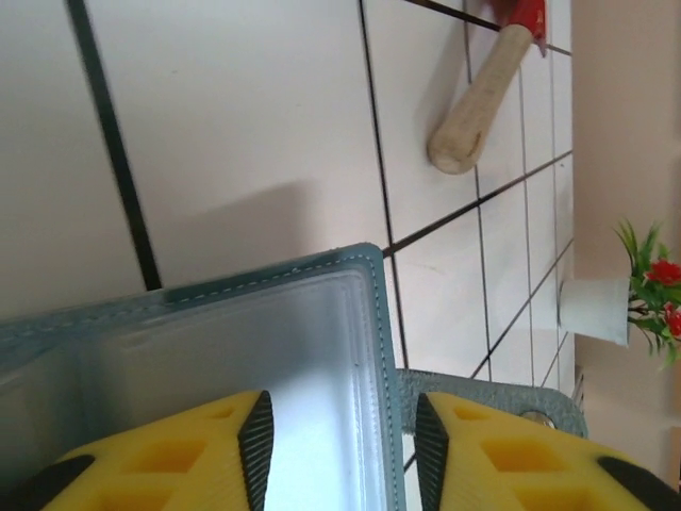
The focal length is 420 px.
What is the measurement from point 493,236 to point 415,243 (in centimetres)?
10.3

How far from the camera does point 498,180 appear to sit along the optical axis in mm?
275

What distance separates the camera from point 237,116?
11.1 centimetres

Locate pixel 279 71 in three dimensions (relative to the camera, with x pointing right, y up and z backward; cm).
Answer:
(-1.7, 5.4, -12.1)

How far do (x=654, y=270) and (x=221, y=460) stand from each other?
436 millimetres

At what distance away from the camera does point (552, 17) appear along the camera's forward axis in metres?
0.371

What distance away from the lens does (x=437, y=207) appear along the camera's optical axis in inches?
8.07

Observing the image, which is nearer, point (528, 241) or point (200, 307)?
point (200, 307)

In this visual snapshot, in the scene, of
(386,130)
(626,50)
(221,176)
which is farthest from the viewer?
(626,50)

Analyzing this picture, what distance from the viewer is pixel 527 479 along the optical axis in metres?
0.058

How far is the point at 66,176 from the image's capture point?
8.0 centimetres

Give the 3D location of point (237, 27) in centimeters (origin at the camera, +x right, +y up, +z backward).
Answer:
(-2.6, 6.0, -10.9)

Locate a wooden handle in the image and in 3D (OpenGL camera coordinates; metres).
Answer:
(479,106), at (0.064, 0.068, -0.189)

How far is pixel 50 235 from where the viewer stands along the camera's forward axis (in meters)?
0.078

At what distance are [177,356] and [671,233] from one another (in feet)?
1.884

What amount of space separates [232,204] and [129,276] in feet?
0.106

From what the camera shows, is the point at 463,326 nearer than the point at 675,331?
Yes

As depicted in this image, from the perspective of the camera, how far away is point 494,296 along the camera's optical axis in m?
0.276
